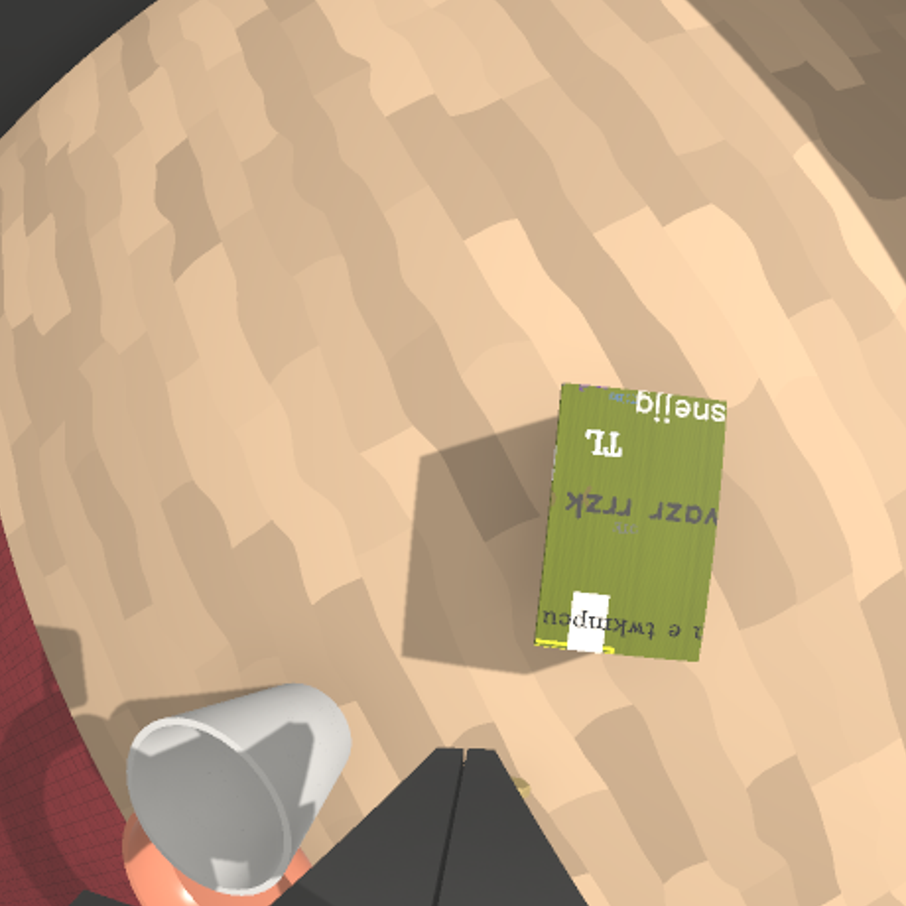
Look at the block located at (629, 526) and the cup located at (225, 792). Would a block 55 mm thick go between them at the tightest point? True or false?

true

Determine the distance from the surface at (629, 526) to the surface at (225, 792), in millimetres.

222

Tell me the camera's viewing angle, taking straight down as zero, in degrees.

13

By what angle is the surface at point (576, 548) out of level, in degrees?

0

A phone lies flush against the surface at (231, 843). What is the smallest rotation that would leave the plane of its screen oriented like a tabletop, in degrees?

83

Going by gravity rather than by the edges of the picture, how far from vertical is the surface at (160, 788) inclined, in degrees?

7

